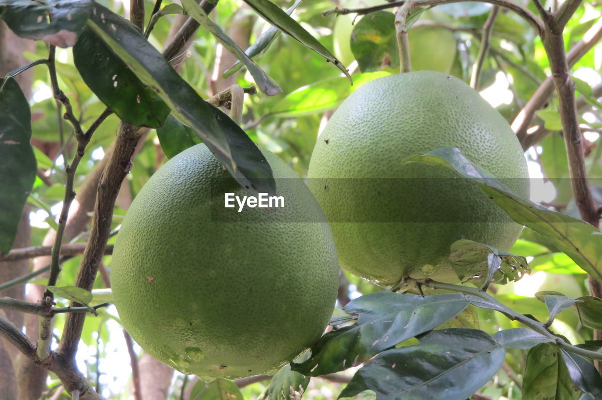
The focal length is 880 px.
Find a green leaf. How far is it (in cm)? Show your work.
Location: (378, 328)
Edge pixels: (292, 367), (463, 295)
Apparent size = sqrt((463 - 292)^2 + (367 - 295)^2) = 186 px
Physical size ≈ 12.0 cm
Depth = focal length * physical size / apparent size = 880 * 12.0 / 186 = 56.8 cm
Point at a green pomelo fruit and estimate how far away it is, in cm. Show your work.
Location: (223, 270)
Edge pixels: (122, 225), (328, 319)
Apparent size = sqrt((328 - 122)^2 + (319 - 225)^2) = 226 px
Physical size ≈ 14.2 cm
Depth = focal length * physical size / apparent size = 880 * 14.2 / 226 = 55.3 cm
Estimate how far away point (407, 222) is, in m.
0.611
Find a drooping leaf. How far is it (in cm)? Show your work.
Location: (186, 101)
Edge pixels: (96, 6), (274, 191)
Apparent size = sqrt((274 - 96)^2 + (191 - 6)^2) = 257 px
Physical size ≈ 14.5 cm
Depth = focal length * physical size / apparent size = 880 * 14.5 / 257 = 49.6 cm
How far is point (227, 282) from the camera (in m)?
0.532
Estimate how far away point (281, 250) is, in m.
0.549
